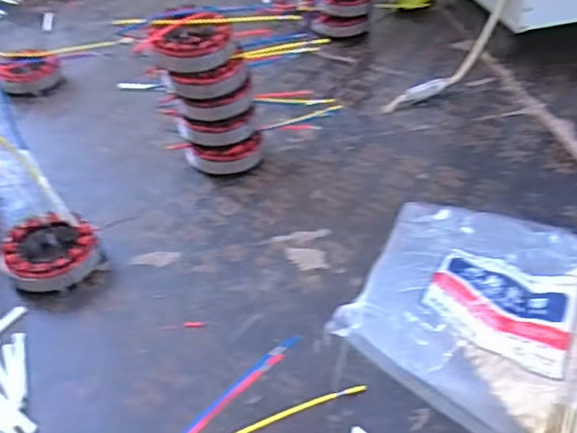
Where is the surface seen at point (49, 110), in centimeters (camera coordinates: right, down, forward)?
(-31.2, -13.7, 78.2)

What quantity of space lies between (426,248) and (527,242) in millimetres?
99

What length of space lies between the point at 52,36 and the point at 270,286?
0.644 meters

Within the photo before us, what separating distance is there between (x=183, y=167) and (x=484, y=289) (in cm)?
36.6

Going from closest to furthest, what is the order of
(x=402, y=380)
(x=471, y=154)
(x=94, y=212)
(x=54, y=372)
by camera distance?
(x=402, y=380) → (x=54, y=372) → (x=94, y=212) → (x=471, y=154)

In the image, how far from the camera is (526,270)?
0.527 m

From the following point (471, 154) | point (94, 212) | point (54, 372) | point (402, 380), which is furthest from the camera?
point (471, 154)

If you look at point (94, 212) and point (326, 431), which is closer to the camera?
point (326, 431)

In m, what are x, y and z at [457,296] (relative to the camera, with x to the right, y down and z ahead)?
(0.138, 0.065, 0.477)

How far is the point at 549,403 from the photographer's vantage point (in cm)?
42.8

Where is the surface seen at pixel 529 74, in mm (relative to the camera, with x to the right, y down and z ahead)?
(325, -191, 806)

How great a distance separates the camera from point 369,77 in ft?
2.730

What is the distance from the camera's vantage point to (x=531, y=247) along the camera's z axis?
1.809ft

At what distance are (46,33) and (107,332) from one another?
2.104ft

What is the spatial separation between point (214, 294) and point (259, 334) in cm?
6.1

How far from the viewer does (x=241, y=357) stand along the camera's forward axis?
48.3cm

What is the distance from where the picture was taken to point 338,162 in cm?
68.4

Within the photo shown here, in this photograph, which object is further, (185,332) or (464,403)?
(185,332)

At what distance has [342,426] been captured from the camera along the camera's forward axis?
43.2 centimetres

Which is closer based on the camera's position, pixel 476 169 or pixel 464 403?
pixel 464 403

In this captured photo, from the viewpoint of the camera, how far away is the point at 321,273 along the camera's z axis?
556 mm

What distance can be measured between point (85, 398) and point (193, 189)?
0.271 m

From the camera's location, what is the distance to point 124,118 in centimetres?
77.8
